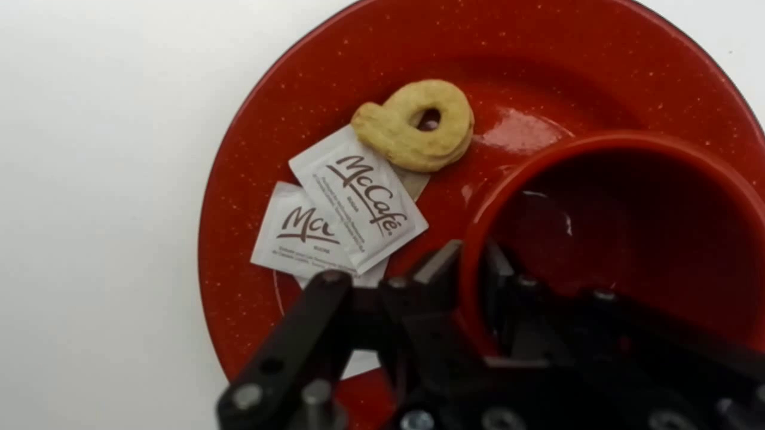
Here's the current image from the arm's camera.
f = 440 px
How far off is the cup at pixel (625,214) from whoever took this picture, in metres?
0.200 m.
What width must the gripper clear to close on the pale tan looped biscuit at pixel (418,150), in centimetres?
4.7 cm.
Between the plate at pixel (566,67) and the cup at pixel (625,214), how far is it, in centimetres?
7.1 cm.
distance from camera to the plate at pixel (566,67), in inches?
7.8 in.
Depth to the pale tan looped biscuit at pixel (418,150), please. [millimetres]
200 mm.
